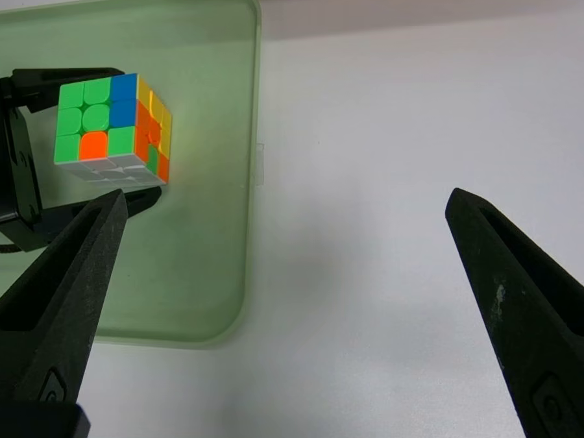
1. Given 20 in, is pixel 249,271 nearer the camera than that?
Yes
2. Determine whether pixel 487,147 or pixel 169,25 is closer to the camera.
Pixel 487,147
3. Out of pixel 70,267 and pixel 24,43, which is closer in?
Pixel 70,267
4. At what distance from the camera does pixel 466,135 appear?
11.3 in
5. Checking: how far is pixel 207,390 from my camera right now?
10.3 in
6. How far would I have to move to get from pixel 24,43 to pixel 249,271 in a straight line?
11.4 in
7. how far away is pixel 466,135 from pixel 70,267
10.5 in
